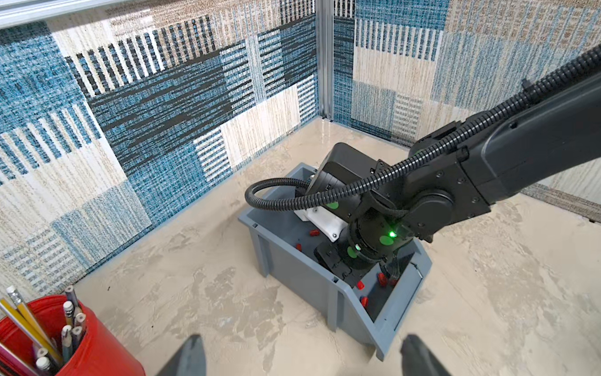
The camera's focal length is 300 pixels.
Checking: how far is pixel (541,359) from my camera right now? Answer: About 0.380 m from the camera.
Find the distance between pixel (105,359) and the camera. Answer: The depth is 0.313 m.
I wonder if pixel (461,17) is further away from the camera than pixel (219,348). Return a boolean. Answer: true
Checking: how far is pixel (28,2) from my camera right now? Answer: Estimated at 0.354 m.
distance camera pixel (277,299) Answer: I'd estimate 0.471 m.
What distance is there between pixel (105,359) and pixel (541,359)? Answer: The distance is about 0.513 m.
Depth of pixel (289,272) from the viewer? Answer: That's 0.438 m.
